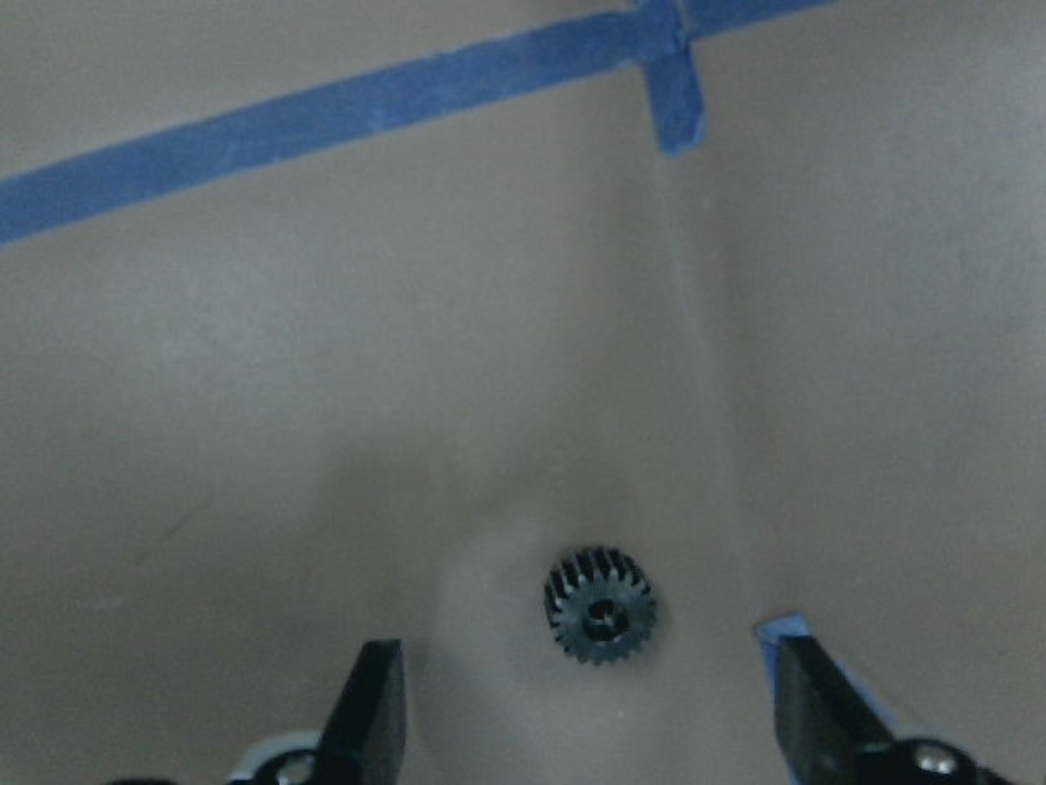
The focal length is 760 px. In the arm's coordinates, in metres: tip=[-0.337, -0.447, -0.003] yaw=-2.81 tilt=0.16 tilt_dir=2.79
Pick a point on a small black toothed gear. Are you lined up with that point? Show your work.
Small black toothed gear: pixel (600, 605)
Going straight down, the gripper lands at: (586, 667)
Offset right in the picture ≈ 0.004 m
Offset up in the picture ≈ 0.014 m
Picture right, in the arm's axes = (cos(yaw), sin(yaw)) = (cos(-2.81), sin(-2.81)) = (-0.946, -0.326)
Picture up, in the arm's axes = (-sin(yaw), cos(yaw)) = (0.326, -0.946)
Move = offset right * picture right + offset up * picture up = 0.004 * (-0.946, -0.326) + 0.014 * (0.326, -0.946) = (0.001, -0.015) m
New position = tip + move = (-0.337, -0.447) + (0.001, -0.015) = (-0.336, -0.462) m
Length of the move = sqrt(0.001^2 + (-0.015)^2) = 0.015 m
Lined up (within 0.02 m)? 0.015 < 0.02, so yes
